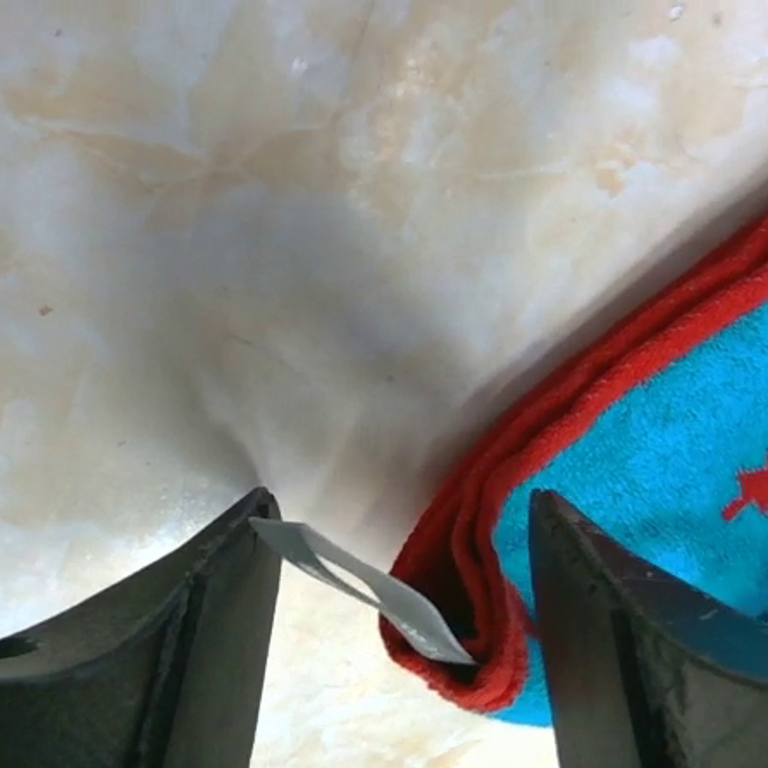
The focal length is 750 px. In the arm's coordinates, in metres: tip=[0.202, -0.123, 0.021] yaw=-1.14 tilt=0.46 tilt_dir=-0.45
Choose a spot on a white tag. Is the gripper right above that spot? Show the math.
White tag: at (291, 538)
Going straight down, the gripper lands at: (378, 468)
Gap right in the picture ≈ -0.024 m
Gap up in the picture ≈ 0.001 m
Picture right, in the arm's axes = (cos(yaw), sin(yaw)) = (cos(-1.14), sin(-1.14)) = (0.418, -0.909)
Picture up, in the arm's axes = (-sin(yaw), cos(yaw)) = (0.909, 0.418)
Move = gap right · picture right + gap up · picture up = -0.024 · (0.418, -0.909) + 0.001 · (0.909, 0.418) = (-0.009, 0.022) m
Goal = tip + move = (0.202, -0.123) + (-0.009, 0.022) = (0.193, -0.101) m
Distance to move = √((-0.009)² + 0.022²) = 0.024 m
Lined up (within 0.02 m)? 0.024 ≥ 0.02, so no
